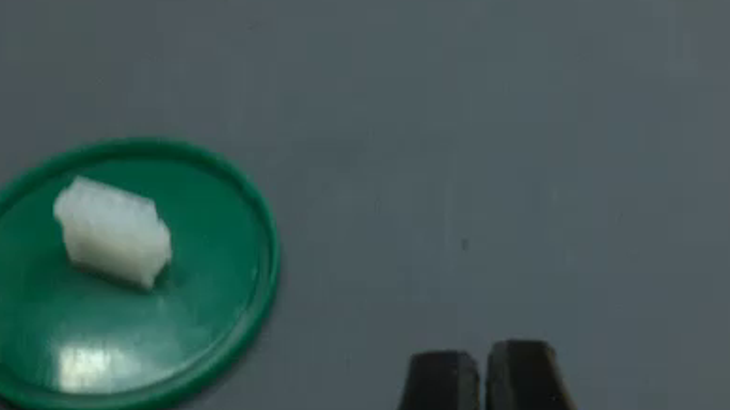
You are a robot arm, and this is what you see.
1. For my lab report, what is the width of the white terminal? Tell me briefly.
Roughly 0.022 metres.
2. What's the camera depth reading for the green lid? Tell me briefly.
0.295 metres from the camera.
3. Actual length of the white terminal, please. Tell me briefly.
About 0.032 metres.
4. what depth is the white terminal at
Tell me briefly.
The camera is 0.295 metres from the white terminal.
